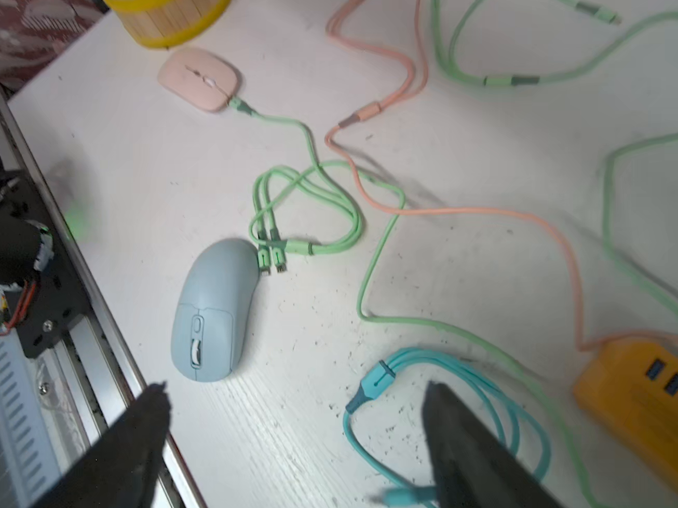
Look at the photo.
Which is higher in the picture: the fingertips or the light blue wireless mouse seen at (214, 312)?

The light blue wireless mouse seen at (214, 312)

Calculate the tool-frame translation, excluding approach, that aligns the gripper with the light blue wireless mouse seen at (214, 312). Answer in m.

Left by 0.066 m / down by 0.105 m

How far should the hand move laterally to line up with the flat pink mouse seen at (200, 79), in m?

Left by 0.110 m

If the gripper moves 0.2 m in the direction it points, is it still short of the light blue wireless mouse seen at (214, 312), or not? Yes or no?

No

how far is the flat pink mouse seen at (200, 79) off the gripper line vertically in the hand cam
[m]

Up by 0.029 m

